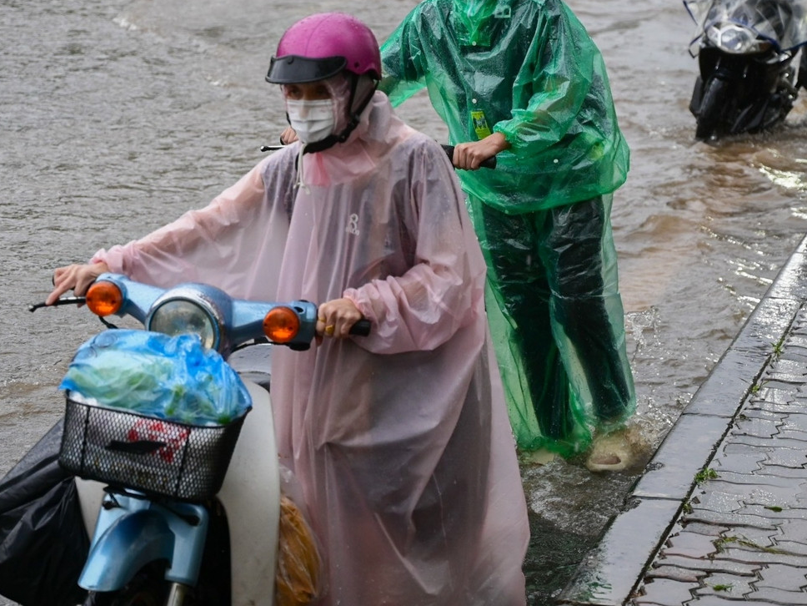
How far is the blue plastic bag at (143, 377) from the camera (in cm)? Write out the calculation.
Endpoints: (68, 365), (251, 399)
Real size ≈ 32.3 cm
Apparent size = √((251 − 68)² + (399 − 365)²) = 186 px
Focal length ≈ 1690 px
Depth = focal length × real size / apparent size = 1690 × 32.3 / 186 = 293.5 cm
